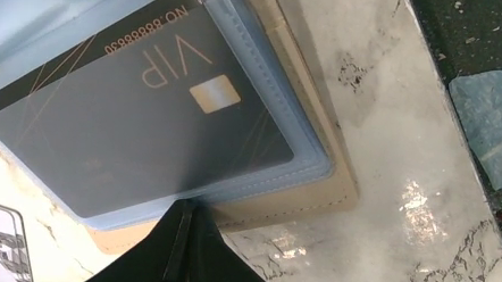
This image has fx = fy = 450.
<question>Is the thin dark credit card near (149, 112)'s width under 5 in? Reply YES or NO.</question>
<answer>YES.</answer>
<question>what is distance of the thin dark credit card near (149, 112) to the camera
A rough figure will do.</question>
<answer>5 in.</answer>
